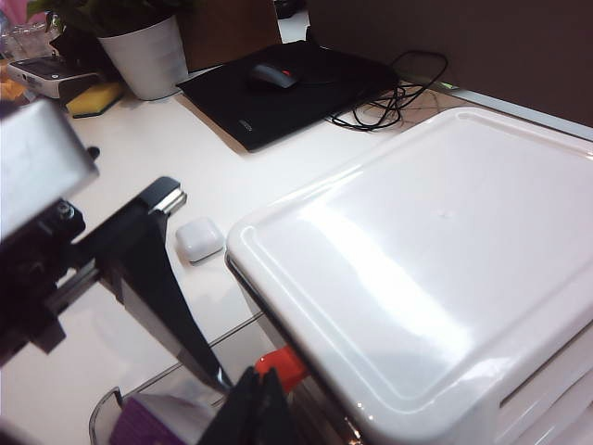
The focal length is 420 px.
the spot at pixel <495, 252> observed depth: 165 millimetres
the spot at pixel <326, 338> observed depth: 148 millimetres
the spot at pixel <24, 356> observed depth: 385 millimetres
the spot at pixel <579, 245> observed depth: 159 millimetres
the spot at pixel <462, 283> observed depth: 157 millimetres
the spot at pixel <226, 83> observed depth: 774 millimetres
